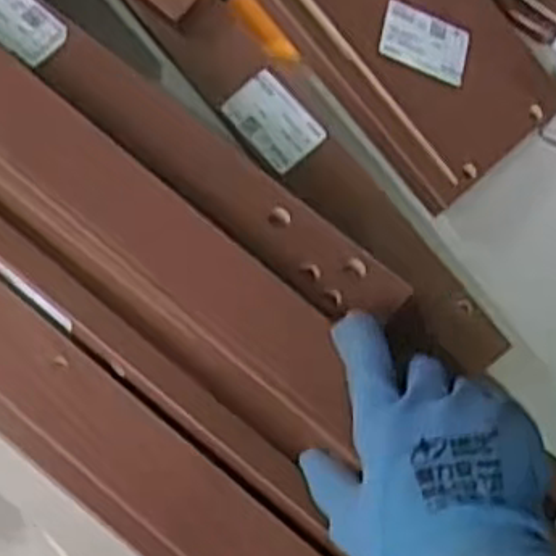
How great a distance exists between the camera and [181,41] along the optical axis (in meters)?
0.671

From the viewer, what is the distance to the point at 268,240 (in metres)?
0.551

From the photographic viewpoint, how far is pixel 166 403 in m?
0.542

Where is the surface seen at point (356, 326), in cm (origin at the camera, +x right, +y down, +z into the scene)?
(4.0, 2.5, 50.5)

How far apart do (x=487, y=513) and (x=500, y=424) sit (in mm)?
46

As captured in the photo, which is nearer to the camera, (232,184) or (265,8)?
(232,184)

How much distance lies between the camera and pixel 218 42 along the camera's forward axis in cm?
67.3

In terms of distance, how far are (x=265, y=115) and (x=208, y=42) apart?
59 millimetres

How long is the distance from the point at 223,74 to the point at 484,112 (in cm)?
17.7

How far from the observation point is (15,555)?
132.1 centimetres

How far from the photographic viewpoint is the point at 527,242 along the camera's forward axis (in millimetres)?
706

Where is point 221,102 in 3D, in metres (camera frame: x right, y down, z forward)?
(-0.037, -0.113, 0.673)

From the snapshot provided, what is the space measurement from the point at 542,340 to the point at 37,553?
2.911 ft

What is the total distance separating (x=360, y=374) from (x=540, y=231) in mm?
276

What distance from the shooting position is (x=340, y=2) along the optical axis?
2.234ft

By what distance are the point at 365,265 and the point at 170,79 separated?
0.229m

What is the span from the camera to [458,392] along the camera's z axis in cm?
48.0

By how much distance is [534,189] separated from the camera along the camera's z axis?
712 millimetres

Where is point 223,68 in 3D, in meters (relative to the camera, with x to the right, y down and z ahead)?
(-0.036, -0.135, 0.673)
